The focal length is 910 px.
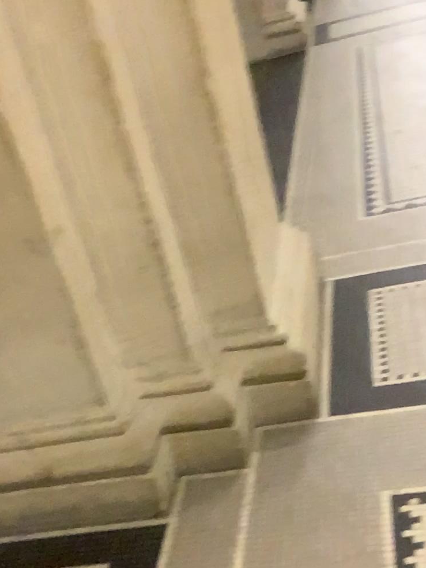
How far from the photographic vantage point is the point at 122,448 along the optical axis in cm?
214

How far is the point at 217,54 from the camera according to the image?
217 cm

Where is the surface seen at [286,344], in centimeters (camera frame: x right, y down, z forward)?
(20, 16, 244)

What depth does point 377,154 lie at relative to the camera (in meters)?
4.11

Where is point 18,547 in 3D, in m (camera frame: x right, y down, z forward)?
(-0.47, 0.64, 2.18)

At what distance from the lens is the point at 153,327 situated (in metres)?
2.23

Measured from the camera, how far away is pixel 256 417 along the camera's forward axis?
2395 mm

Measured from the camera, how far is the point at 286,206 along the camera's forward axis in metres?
3.83

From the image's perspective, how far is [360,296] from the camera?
2.93 metres

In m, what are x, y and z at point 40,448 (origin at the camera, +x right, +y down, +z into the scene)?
(-0.42, 0.40, 2.18)

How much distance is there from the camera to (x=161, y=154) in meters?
2.19

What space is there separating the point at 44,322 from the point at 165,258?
1.10ft

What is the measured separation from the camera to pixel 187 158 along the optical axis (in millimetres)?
2213

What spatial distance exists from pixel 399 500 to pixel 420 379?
1.61 feet
